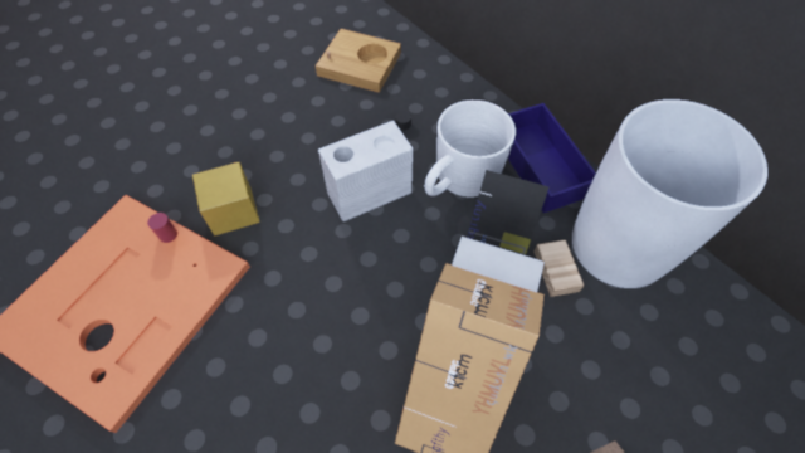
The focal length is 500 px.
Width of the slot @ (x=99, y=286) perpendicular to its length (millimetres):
18 mm
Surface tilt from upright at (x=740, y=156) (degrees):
0 deg
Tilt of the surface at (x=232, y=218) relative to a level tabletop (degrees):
90 deg
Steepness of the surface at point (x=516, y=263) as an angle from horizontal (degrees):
0 deg
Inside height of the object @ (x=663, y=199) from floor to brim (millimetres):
150 mm
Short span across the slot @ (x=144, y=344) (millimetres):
22 mm
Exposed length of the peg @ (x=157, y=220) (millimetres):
28 mm
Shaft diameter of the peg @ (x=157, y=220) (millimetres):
20 mm
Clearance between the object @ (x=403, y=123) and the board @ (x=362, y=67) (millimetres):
55 mm
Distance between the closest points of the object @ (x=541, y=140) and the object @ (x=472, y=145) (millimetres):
14 mm
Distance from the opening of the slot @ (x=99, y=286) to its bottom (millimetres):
3 mm
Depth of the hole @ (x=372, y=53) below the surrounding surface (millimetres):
15 mm
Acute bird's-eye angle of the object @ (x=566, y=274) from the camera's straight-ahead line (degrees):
11 deg
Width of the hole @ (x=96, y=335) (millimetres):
32 mm
